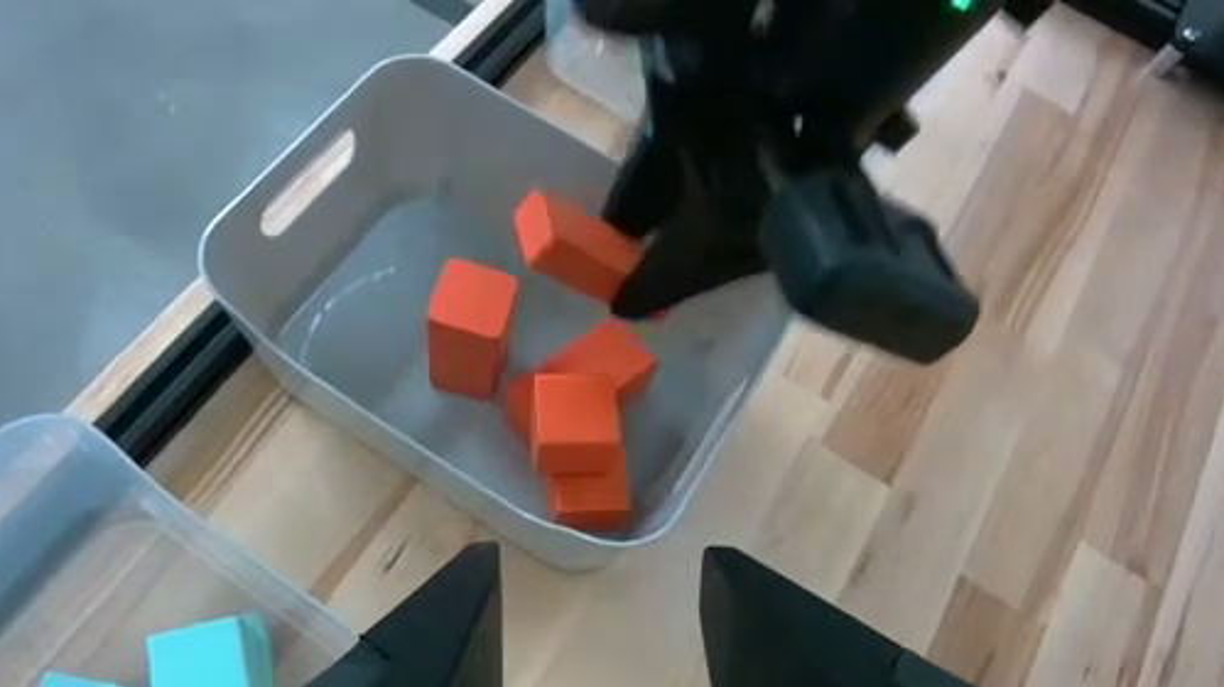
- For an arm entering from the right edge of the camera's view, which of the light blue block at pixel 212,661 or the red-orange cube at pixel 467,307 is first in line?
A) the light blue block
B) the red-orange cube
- B) the red-orange cube
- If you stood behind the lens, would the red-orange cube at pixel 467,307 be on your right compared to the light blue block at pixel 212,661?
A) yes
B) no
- A) yes
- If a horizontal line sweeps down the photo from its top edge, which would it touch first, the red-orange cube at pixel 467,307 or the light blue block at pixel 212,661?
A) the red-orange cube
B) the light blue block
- A) the red-orange cube
